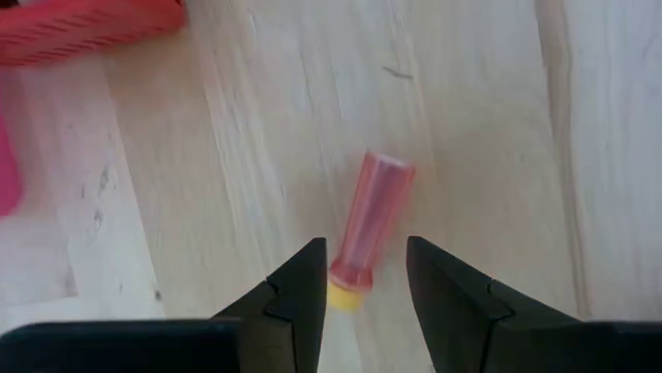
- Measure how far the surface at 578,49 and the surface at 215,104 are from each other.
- 150 millimetres
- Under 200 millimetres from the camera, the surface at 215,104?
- yes
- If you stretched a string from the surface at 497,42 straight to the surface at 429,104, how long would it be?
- 34 millimetres
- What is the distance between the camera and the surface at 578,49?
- 127 millimetres
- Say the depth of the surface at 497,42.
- 131 millimetres
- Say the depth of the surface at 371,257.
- 136 millimetres
